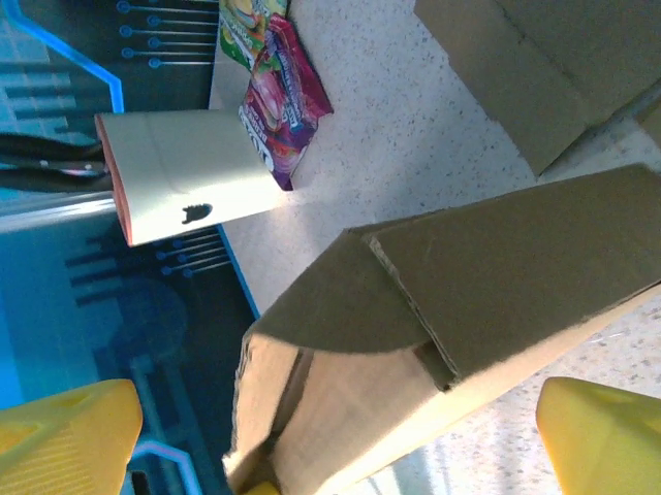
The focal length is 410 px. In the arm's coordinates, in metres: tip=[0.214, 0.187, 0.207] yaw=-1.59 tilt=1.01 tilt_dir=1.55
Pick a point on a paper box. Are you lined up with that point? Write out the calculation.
Paper box: pixel (465, 299)
Going straight down, the gripper lands at: (416, 363)
Gap right in the picture ≈ -0.002 m
Gap up in the picture ≈ 0.011 m
Picture right, in the arm's axes = (cos(yaw), sin(yaw)) = (cos(-1.59), sin(-1.59)) = (-0.019, -1.000)
Picture up, in the arm's axes = (-sin(yaw), cos(yaw)) = (1.000, -0.019)
Move = gap right · picture right + gap up · picture up = -0.002 · (-0.019, -1.000) + 0.011 · (1.000, -0.019) = (0.011, 0.002) m
Target = tip + move = (0.214, 0.187) + (0.011, 0.002) = (0.225, 0.189) m
Distance to move = √(0.011² + 0.002²) = 0.011 m
Lined up (within 0.02 m)? 0.011 < 0.02, so yes
